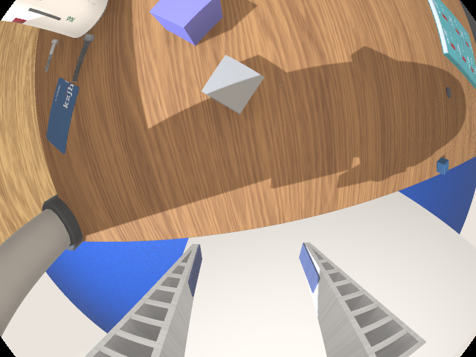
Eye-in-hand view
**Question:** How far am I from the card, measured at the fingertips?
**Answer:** I'd put it at 253 millimetres.

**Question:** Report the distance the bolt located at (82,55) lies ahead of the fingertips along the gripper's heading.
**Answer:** Estimated 56 millimetres.

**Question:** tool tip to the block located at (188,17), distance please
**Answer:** Approximately 158 millimetres.

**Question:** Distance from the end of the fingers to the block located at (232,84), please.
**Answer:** The fingertips are 106 millimetres from the block located at (232,84).

